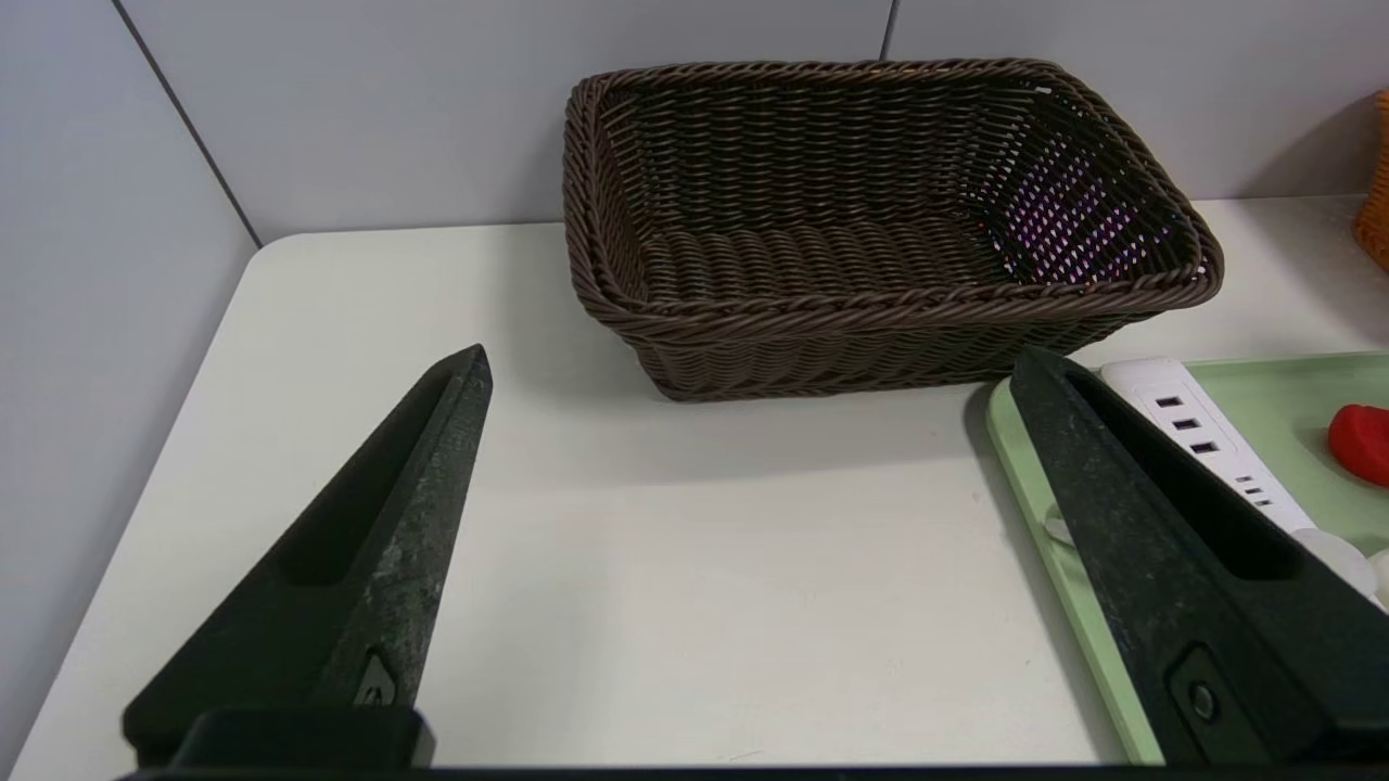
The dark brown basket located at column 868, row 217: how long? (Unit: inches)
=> 11.7in
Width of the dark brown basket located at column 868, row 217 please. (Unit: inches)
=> 7.6in
